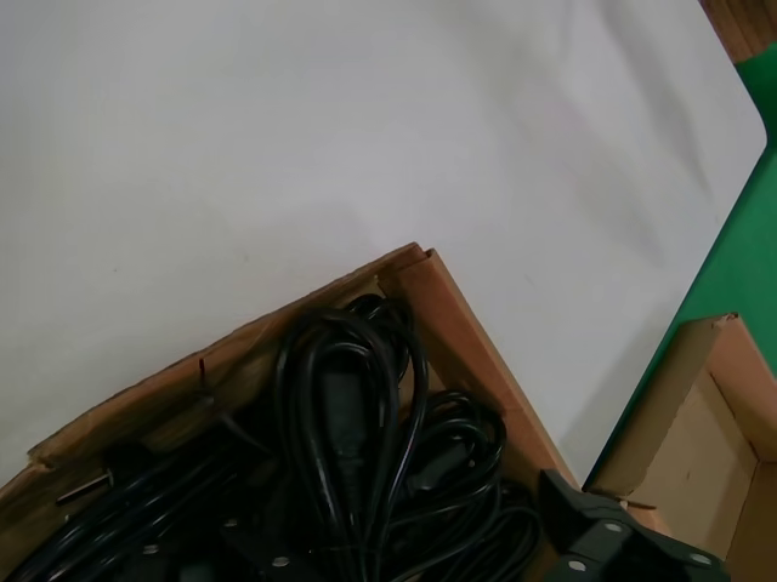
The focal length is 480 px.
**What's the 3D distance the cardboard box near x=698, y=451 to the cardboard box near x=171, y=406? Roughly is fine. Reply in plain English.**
That's roughly 463mm.

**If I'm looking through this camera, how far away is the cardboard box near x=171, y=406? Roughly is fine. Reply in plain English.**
196mm or so.

